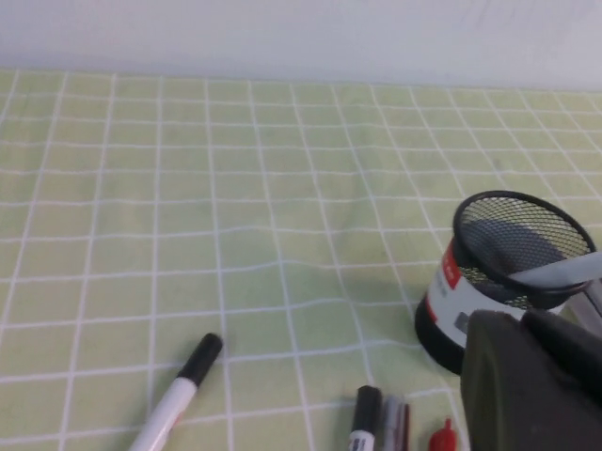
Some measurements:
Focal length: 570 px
So how far is the surface at [426, 290] from the surface at [113, 215]?
Answer: 25.3 cm
Work out how far the surface at [144, 197] is from the camera's viewpoint.
Answer: 48.3 cm
Please compute the straight-line distance between the surface at [54, 373] and the surface at [369, 287].
Answer: 22.7 cm
What's the distance to the surface at [426, 290] from the camera position?
Answer: 40.9 cm
Looking at this photo, would you say the surface at [418, 437] is nearer to the camera than the surface at [369, 287]? Answer yes or no.
Answer: yes
